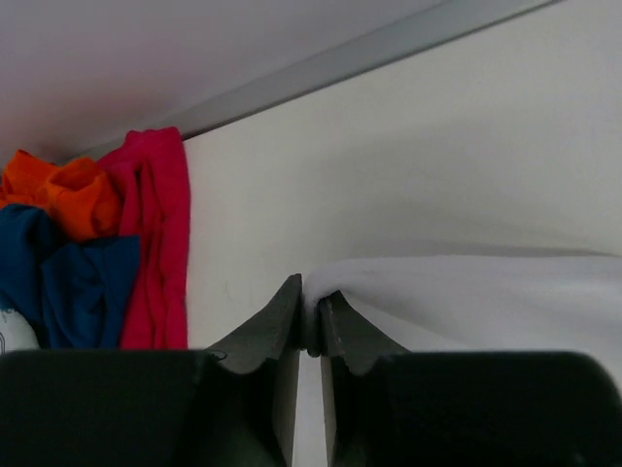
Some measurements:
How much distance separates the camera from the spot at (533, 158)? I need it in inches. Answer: 7.4 in.
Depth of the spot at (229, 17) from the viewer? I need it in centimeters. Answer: 21.7 cm.
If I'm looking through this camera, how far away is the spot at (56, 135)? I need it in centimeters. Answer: 33.7 cm.
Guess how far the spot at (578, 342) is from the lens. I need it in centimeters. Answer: 16.2 cm.
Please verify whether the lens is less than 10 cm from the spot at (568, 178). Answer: No.
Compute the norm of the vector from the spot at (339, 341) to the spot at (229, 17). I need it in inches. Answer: 8.1 in.
